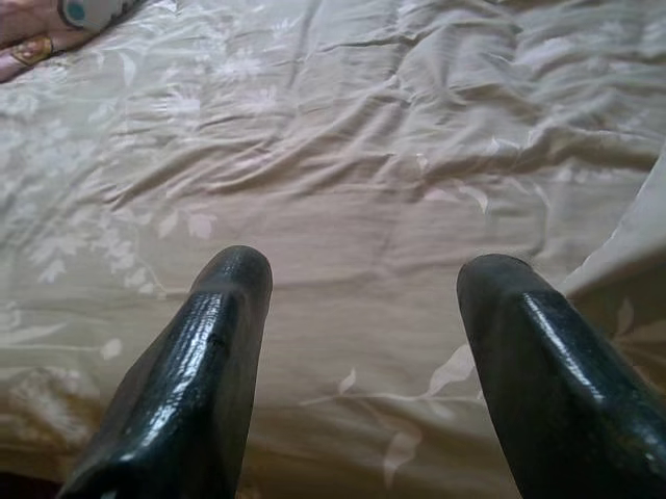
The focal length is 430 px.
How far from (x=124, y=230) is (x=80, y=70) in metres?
0.419

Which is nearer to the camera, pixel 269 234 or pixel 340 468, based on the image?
pixel 340 468

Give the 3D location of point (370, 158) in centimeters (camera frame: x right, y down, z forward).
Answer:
(4.0, -10.1, 46.1)

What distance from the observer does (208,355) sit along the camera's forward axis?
6.1cm

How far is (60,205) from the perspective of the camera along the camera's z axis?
516mm

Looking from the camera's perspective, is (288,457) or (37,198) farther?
(37,198)

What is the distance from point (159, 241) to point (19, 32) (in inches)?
24.24

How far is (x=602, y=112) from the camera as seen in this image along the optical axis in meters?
0.428

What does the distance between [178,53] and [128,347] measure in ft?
1.684

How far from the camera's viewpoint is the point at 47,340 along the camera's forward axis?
410mm

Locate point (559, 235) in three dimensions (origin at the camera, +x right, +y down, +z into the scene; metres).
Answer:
(0.197, -0.013, 0.364)

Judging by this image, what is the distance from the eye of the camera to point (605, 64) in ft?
1.556

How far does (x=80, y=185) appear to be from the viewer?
0.531 meters

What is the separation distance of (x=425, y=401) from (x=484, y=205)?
193 millimetres

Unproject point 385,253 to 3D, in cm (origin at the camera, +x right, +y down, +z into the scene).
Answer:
(4.7, 0.3, 39.0)

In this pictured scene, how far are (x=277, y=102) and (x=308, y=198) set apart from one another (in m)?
0.184

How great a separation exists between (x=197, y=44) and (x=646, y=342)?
72.4 centimetres

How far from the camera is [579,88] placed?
45.9 centimetres

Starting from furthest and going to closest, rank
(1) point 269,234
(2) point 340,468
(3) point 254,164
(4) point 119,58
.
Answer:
(4) point 119,58, (3) point 254,164, (1) point 269,234, (2) point 340,468

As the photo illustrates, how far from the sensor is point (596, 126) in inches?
16.51

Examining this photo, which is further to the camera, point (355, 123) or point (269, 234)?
point (355, 123)

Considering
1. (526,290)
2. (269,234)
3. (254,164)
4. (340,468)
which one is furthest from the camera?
(254,164)

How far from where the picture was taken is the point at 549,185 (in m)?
0.395
